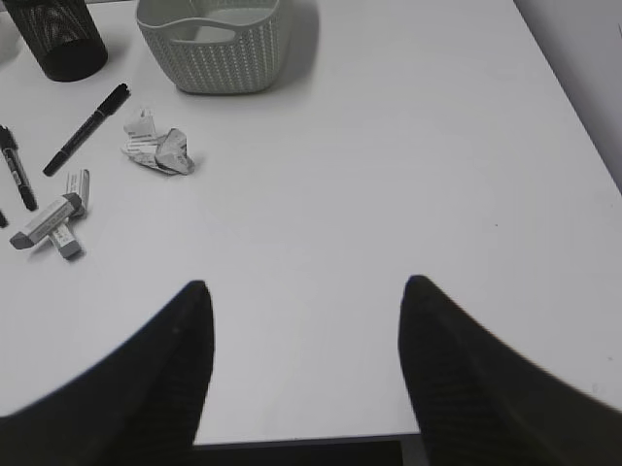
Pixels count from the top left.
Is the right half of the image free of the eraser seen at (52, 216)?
yes
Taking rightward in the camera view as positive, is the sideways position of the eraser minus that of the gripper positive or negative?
negative
